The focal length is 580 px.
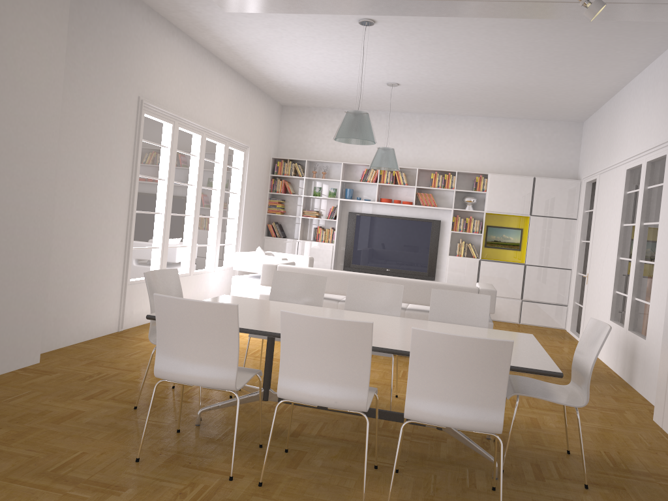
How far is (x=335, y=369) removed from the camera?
291 centimetres

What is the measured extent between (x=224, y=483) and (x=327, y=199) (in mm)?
7970

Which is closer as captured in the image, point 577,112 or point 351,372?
point 351,372

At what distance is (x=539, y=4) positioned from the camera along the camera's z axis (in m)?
4.71

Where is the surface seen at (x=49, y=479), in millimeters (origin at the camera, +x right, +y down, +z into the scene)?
(-1393, 1183, 2835)

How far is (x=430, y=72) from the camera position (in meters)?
7.69

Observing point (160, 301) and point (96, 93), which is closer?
point (160, 301)

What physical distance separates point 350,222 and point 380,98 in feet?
7.48

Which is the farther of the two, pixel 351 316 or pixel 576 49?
pixel 576 49

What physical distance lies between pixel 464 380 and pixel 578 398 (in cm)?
119

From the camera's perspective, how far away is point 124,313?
623 centimetres

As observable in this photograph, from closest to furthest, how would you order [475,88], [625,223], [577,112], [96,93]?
[96,93]
[625,223]
[475,88]
[577,112]

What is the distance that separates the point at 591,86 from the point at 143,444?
6954mm

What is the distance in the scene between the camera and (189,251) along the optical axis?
25.5 ft

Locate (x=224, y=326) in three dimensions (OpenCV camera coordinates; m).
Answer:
(-0.57, 0.46, 3.00)

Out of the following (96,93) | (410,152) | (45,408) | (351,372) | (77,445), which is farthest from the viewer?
(410,152)

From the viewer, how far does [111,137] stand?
18.9ft

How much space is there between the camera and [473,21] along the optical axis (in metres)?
5.72

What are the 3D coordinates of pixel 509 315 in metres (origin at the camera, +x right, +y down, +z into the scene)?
(2.95, 1.30, 9.74)

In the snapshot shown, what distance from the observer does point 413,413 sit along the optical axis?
284cm

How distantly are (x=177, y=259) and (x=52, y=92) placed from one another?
323 centimetres

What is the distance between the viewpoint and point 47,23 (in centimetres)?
450

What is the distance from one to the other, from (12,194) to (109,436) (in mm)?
2052
